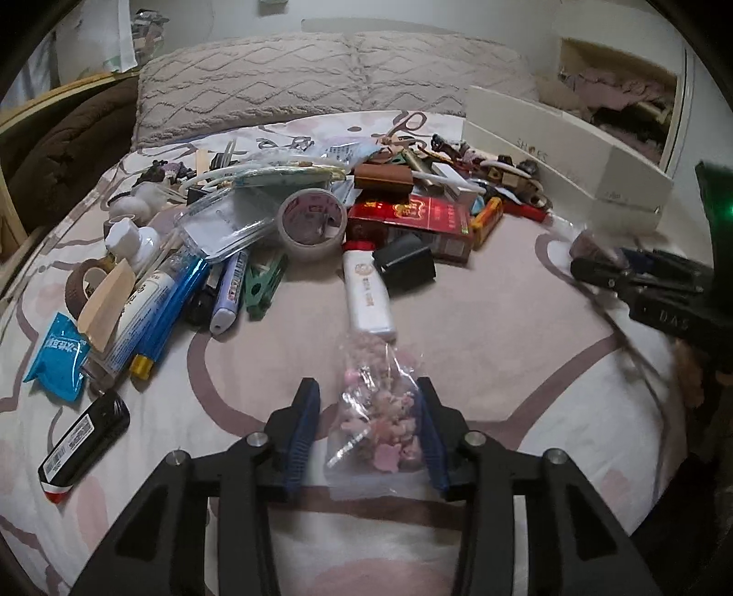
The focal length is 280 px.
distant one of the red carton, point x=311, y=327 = red carton
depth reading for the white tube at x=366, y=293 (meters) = 0.15
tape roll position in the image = x=314, y=224
